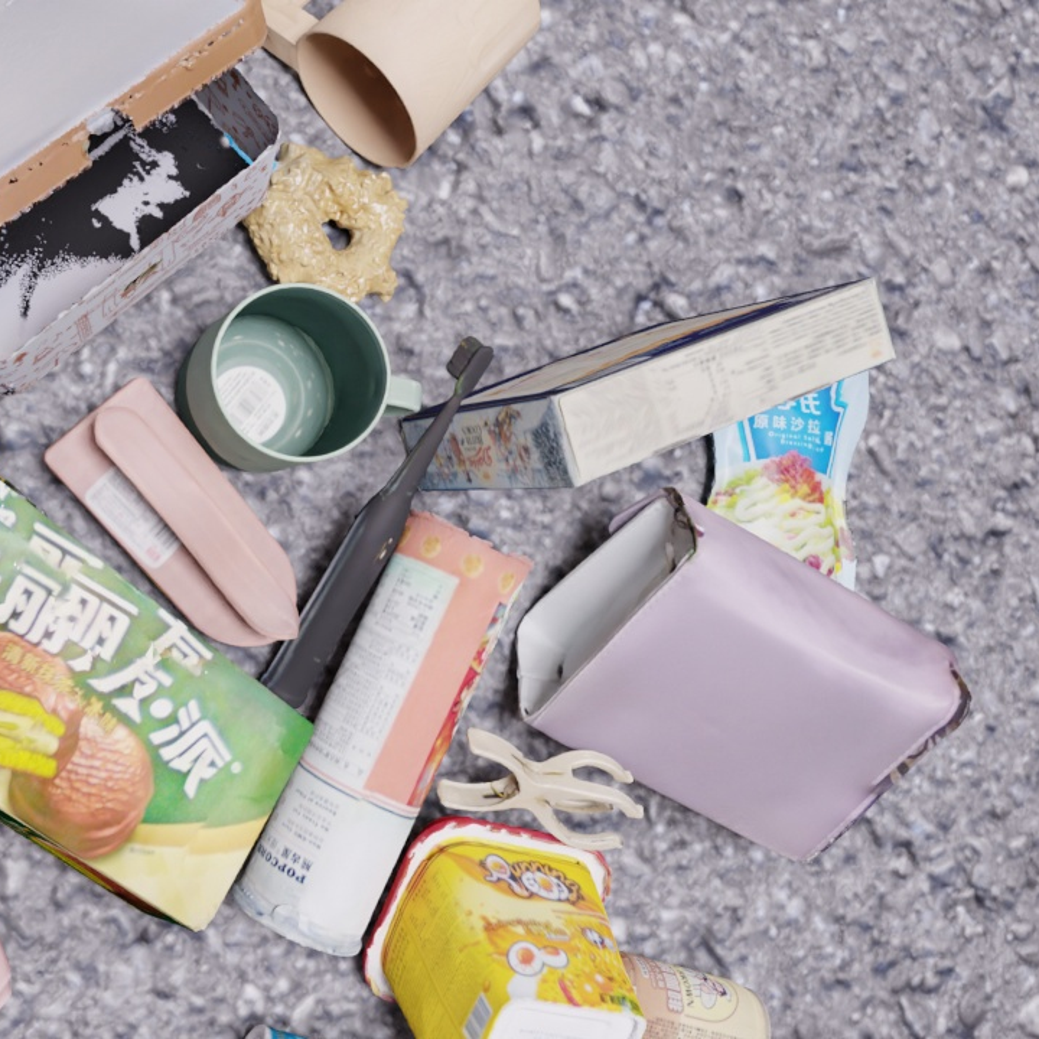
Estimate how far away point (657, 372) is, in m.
0.64
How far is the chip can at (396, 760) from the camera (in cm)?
66.6
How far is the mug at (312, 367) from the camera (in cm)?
64.9
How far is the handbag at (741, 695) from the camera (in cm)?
70.7
